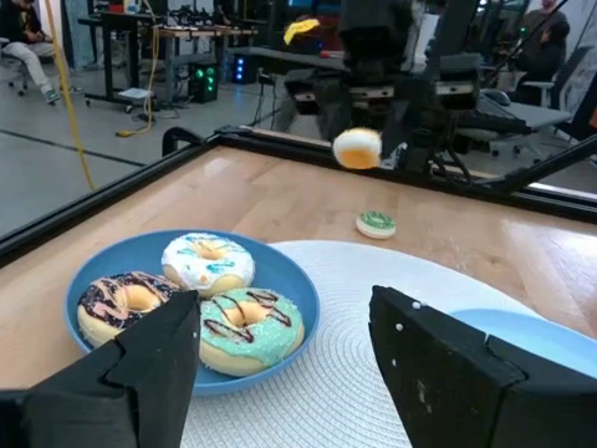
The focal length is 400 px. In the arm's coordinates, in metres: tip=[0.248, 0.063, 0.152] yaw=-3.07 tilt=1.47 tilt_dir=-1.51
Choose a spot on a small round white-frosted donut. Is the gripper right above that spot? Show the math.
Small round white-frosted donut: pixel (358, 142)
Going straight down, the gripper lands: below the picture
Gap right in the picture ~ 0.093 m
Gap up in the picture ~ 0.267 m
Picture right, in the arm's axes = (cos(yaw), sin(yaw)) = (cos(-3.07), sin(-3.07)) = (-0.997, -0.072)
Picture up, in the arm's axes = (-sin(yaw), cos(yaw)) = (0.072, -0.997)
Move = gap right * picture right + gap up * picture up = 0.093 * (-0.997, -0.072) + 0.267 * (0.072, -0.997) = (-0.073, -0.273) m
Target = tip + move = (0.248, 0.063) + (-0.073, -0.273) = (0.175, -0.210) m
Distance to move = sqrt((-0.073)**2 + (-0.273)**2) = 0.283 m
Lined up (within 0.02 m)? 0.283 >= 0.02, so no
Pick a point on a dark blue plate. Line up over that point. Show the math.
Dark blue plate: pixel (134, 254)
Going straight down, the gripper lands: below the picture
Gap right in the picture ~ -0.101 m
Gap up in the picture ~ 0.249 m
Picture right, in the arm's axes = (cos(yaw), sin(yaw)) = (cos(-3.07), sin(-3.07)) = (-0.997, -0.072)
Picture up, in the arm's axes = (-sin(yaw), cos(yaw)) = (0.072, -0.997)
Move = gap right * picture right + gap up * picture up = -0.101 * (-0.997, -0.072) + 0.249 * (0.072, -0.997) = (0.119, -0.241) m
Target = tip + move = (0.248, 0.063) + (0.119, -0.241) = (0.367, -0.178) m
Distance to move = sqrt(0.119**2 + (-0.241)**2) = 0.269 m
Already lined up (within 0.02 m)? 0.269 >= 0.02, so no
